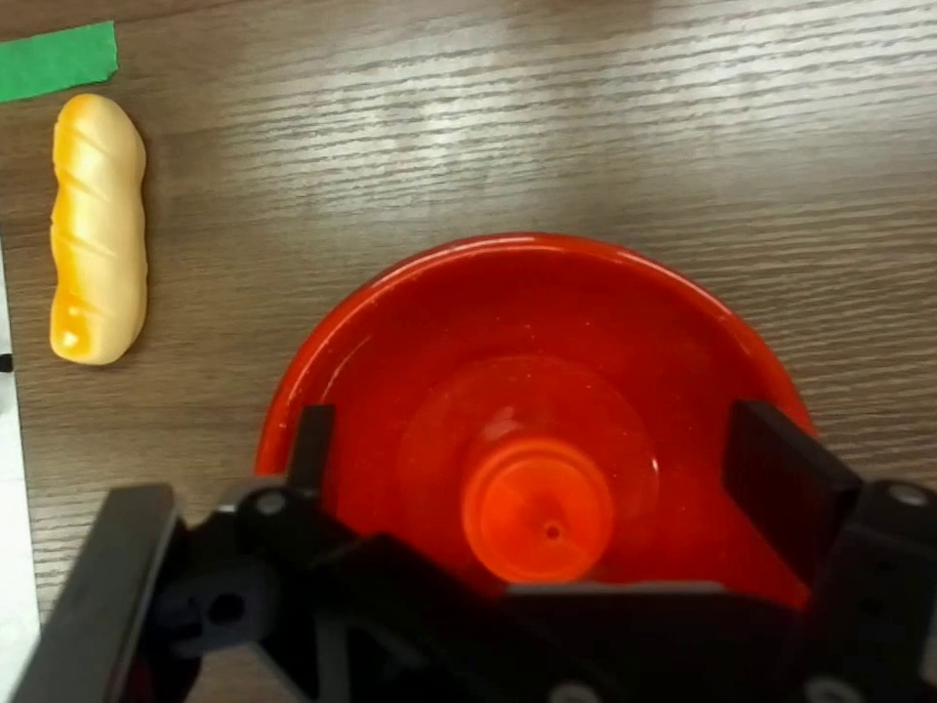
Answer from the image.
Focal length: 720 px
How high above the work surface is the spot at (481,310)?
It's 0.020 metres up.

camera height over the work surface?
It's 0.261 metres up.

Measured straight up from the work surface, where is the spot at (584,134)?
It's 0.000 metres up.

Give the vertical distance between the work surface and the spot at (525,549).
Its height is 0.084 metres.

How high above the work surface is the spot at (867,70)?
It's 0.000 metres up.

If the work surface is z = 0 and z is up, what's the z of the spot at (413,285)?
It's 0.046 metres up.

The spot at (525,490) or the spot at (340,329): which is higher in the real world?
It's the spot at (525,490).

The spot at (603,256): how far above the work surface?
It's 0.054 metres up.

